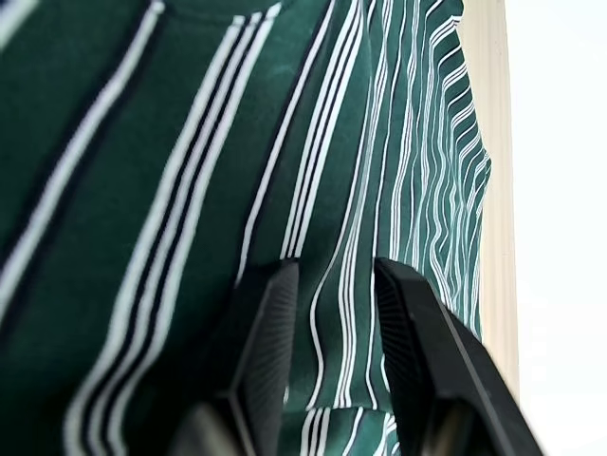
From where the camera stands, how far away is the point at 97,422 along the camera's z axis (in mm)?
67

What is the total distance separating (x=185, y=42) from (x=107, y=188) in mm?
43

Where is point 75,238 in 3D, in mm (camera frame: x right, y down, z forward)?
(-48, -1, 59)

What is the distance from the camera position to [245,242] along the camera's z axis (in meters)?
0.088

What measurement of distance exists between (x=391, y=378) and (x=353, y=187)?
0.265 ft

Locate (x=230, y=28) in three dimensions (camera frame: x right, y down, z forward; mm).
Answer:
(-21, -60, 81)

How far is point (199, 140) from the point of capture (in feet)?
0.255

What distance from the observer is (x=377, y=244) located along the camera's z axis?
0.151 metres

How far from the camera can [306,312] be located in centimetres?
10.9

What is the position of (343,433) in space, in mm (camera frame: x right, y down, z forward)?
(16, 81, 122)

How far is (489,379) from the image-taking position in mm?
56

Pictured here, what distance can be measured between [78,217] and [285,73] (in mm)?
72

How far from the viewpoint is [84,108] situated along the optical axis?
0.203 ft

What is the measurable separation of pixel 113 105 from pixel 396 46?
0.542ft

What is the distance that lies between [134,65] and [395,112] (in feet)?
0.478

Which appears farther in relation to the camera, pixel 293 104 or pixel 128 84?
pixel 293 104

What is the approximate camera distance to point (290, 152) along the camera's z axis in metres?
0.098

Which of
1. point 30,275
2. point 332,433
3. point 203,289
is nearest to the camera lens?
point 30,275

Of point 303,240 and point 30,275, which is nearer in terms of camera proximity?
point 30,275

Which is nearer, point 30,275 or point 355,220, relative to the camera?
point 30,275

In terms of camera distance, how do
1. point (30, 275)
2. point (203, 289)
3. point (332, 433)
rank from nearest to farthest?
point (30, 275) → point (203, 289) → point (332, 433)

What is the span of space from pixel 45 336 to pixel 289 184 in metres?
0.074

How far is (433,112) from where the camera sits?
0.748ft
